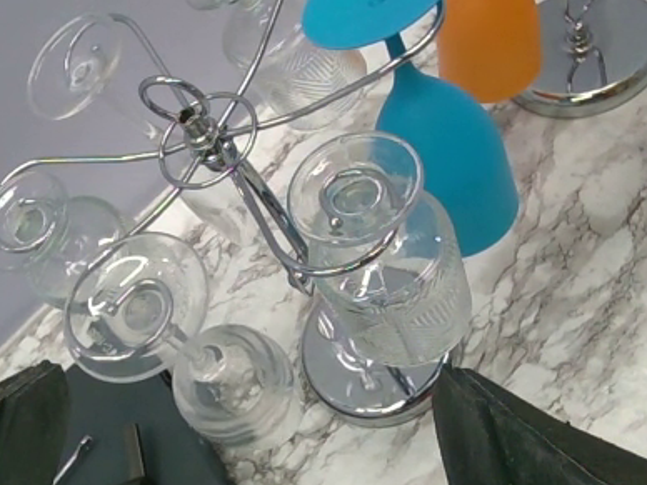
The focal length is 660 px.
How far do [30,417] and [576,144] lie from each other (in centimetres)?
59.8

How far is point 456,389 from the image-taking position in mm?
139

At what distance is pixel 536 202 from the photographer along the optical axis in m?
0.616

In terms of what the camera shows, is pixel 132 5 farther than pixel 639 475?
Yes

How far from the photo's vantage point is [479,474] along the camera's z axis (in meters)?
0.121

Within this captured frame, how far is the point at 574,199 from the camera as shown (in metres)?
0.605

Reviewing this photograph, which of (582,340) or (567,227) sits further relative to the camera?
(567,227)

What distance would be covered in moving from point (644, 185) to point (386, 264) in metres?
0.403

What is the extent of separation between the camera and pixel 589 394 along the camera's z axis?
520mm

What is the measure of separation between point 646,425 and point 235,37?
405 mm

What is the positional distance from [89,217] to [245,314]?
33.0 centimetres

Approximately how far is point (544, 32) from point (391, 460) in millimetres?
442

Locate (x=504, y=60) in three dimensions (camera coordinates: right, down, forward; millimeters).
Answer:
(140, -141, 533)

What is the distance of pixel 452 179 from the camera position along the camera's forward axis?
1.215ft

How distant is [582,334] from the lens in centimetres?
54.4

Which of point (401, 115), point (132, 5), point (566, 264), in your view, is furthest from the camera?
point (132, 5)

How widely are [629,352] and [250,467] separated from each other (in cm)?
33.6

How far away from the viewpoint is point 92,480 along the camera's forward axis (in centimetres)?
58.0

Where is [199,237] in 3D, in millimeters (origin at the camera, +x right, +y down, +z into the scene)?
(-141, -5, 737)

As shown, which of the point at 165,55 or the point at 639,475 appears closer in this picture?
the point at 639,475

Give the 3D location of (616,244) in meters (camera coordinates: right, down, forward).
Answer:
(0.248, 0.003, 0.572)

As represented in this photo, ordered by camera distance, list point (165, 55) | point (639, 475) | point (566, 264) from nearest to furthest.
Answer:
point (639, 475)
point (566, 264)
point (165, 55)

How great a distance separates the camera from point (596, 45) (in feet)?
2.133
